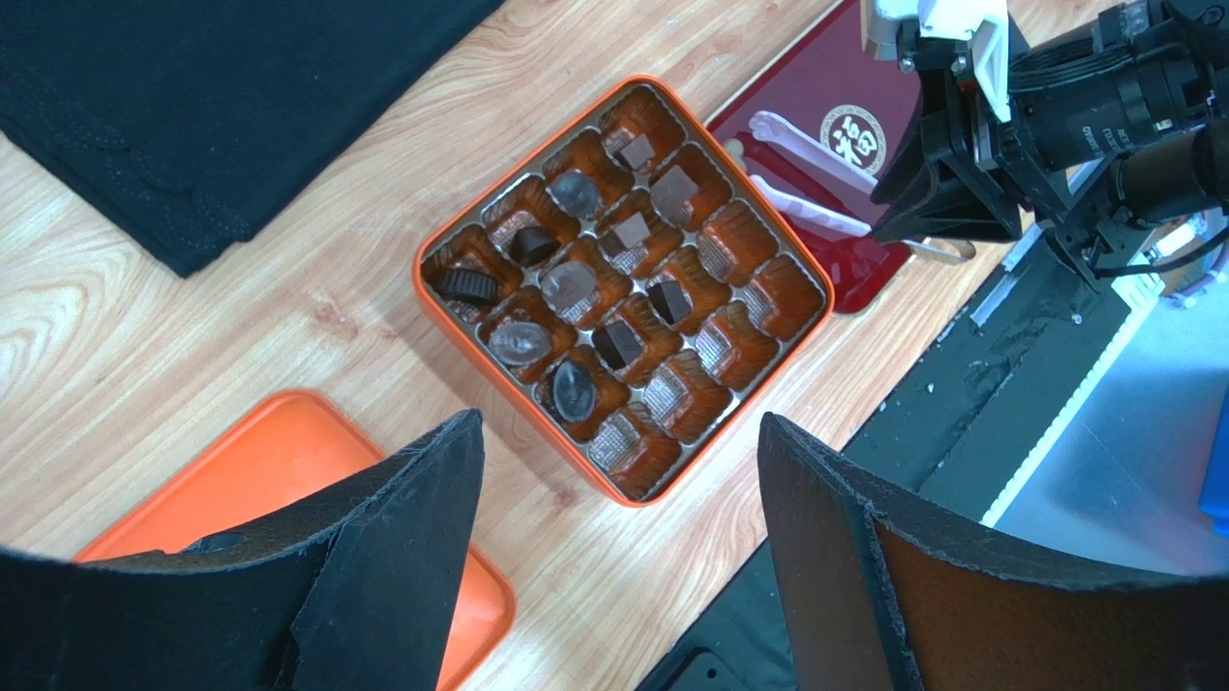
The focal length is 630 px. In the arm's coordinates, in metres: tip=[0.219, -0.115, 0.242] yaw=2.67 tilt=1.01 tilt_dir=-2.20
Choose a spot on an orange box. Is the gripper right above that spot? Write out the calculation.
Orange box: at (723, 248)
Spot straight below the gripper: (526, 426)
Gap right in the image ≈ 0.115 m
Gap up in the image ≈ 0.110 m
Image right, in the arm's axes = (cos(yaw), sin(yaw)) = (cos(2.67), sin(2.67)) = (-0.891, 0.454)
Image up, in the arm's axes = (-sin(yaw), cos(yaw)) = (-0.454, -0.891)
Move = gap right × image right + gap up × image up = 0.115 × (-0.891, 0.454) + 0.110 × (-0.454, -0.891) = (-0.152, -0.046) m
Target = tip + move = (0.219, -0.115) + (-0.152, -0.046) = (0.067, -0.161) m
Length of the move = √((-0.152)² + (-0.046)²) = 0.159 m
Lined up (within 0.02 m)? 0.159 ≥ 0.02, so no
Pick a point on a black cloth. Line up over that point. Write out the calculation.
Black cloth: at (185, 104)
Spot straight below the gripper: (526, 426)
Gap right in the image ≈ -0.187 m
Gap up in the image ≈ 0.168 m
Image right, in the arm's axes = (cos(yaw), sin(yaw)) = (cos(2.67), sin(2.67)) = (-0.891, 0.454)
Image up, in the arm's axes = (-sin(yaw), cos(yaw)) = (-0.454, -0.891)
Move = gap right × image right + gap up × image up = -0.187 × (-0.891, 0.454) + 0.168 × (-0.454, -0.891) = (0.090, -0.235) m
Target = tip + move = (0.219, -0.115) + (0.090, -0.235) = (0.309, -0.350) m
Length of the move = √(0.090² + (-0.235)²) = 0.252 m
Already lined up (within 0.02 m)? 0.252 ≥ 0.02, so no
